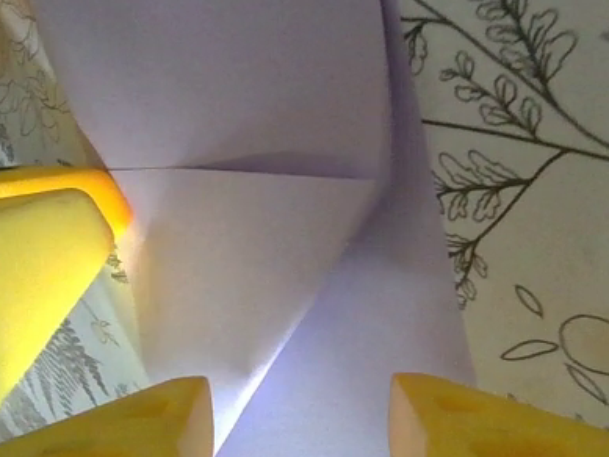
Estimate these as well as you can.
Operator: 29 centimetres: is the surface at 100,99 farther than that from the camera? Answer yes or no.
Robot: No.
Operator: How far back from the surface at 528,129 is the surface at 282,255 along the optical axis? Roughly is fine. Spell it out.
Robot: Four centimetres.
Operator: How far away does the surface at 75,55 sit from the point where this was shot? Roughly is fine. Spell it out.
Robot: Fourteen centimetres.
